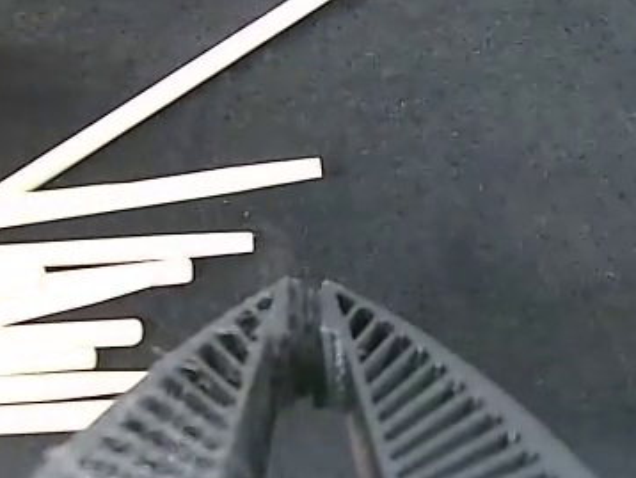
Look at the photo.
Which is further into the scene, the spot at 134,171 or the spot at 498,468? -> the spot at 134,171
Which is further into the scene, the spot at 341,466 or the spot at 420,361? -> the spot at 341,466
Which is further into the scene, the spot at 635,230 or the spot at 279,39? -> the spot at 279,39
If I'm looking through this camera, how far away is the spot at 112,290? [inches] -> 7 inches
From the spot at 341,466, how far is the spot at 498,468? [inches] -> 3 inches
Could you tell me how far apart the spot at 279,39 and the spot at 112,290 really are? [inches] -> 3 inches
